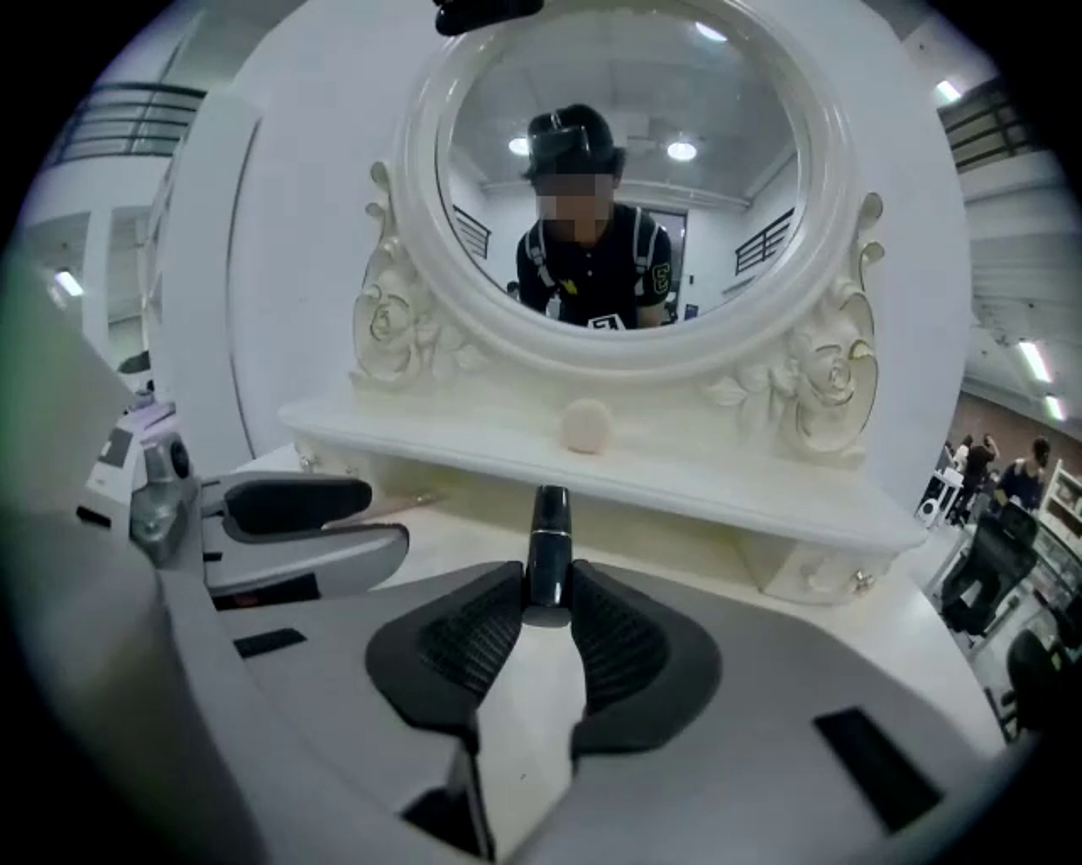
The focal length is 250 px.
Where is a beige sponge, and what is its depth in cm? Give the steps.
Location: (582, 426)
Edge pixels: (562, 426), (611, 426)
Size in the image = 611 - 562 = 49 px
Actual size: about 3.7 cm
Distance from the camera = focal length * actual size / size in the image = 250 * 3.7 / 49 = 18.9 cm
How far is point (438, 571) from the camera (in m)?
0.188
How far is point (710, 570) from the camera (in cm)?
19.7
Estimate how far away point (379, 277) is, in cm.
26.4
